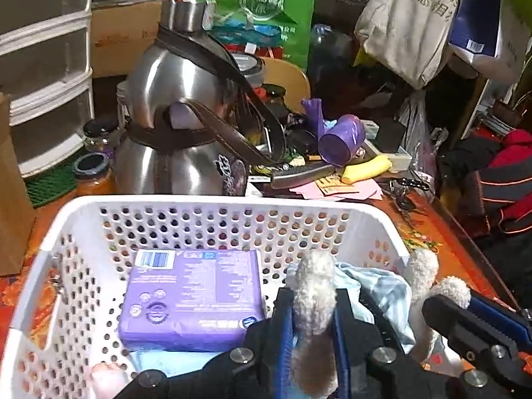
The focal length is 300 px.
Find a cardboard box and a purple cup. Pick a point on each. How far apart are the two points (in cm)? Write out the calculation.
Cardboard box: at (122, 30), depth ~ 53.8 cm
Purple cup: at (339, 143), depth ~ 49.9 cm
Difference across the image ~ 63.5 cm
Depth difference = 53.8 - 49.9 = 3.9 cm
Total distance = sqrt(difference across the image**2 + depth difference**2) = sqrt(63.5**2 + 3.9**2) = 63.6 cm
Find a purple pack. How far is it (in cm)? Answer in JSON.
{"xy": [185, 299], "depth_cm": 21.4}
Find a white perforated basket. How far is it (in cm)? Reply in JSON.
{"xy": [89, 246], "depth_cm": 22.6}
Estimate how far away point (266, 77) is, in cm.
82.6
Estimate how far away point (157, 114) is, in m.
0.237
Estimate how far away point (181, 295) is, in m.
0.216
